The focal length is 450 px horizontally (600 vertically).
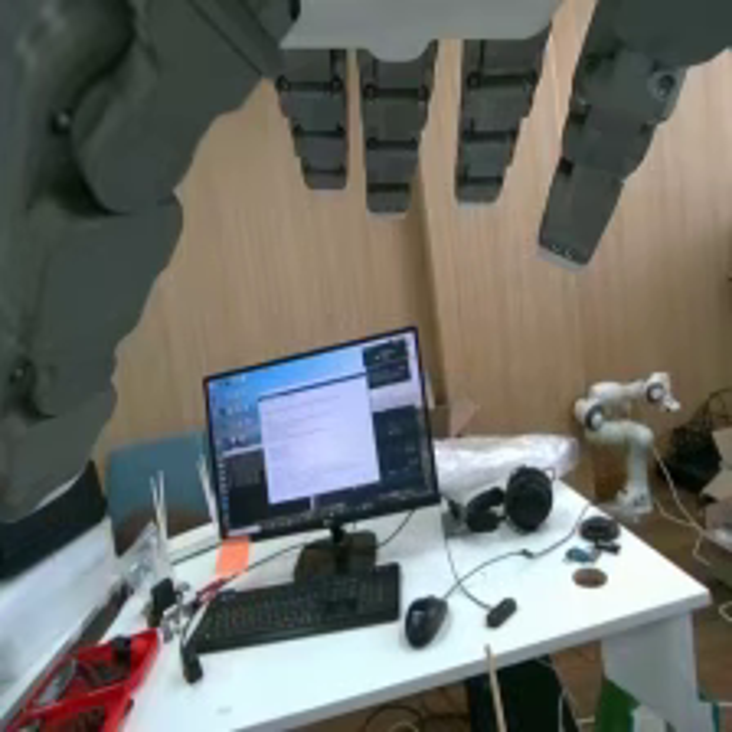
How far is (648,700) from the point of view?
777 mm

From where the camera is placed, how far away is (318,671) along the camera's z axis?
2.547ft

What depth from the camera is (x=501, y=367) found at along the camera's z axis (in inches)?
102.59

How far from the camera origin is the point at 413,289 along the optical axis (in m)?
2.698

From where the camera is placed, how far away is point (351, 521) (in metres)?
1.066

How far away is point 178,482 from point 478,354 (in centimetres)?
175.4

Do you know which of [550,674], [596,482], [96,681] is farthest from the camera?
[596,482]

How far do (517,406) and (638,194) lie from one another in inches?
49.46

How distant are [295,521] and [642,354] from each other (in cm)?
255.6

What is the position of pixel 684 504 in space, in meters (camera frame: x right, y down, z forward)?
(1.812, 0.611, 2.563)

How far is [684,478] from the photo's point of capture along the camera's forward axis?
2.702 m

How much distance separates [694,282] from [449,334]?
163.2 cm

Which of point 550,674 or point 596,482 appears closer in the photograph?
point 550,674

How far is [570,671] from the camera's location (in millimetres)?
1628

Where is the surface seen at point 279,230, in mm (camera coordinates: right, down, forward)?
(-531, -587, 2600)

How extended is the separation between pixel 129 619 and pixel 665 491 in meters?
2.910

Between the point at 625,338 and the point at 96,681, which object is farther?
the point at 625,338

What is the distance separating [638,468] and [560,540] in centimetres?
193.8

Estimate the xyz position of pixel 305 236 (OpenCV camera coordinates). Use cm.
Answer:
(-38.1, -56.1, 261.6)

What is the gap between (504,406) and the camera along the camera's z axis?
260.9 centimetres

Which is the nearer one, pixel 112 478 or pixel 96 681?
pixel 96 681

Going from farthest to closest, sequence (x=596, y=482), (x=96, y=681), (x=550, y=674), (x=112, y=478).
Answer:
1. (x=596, y=482)
2. (x=112, y=478)
3. (x=550, y=674)
4. (x=96, y=681)

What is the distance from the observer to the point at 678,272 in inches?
109.86
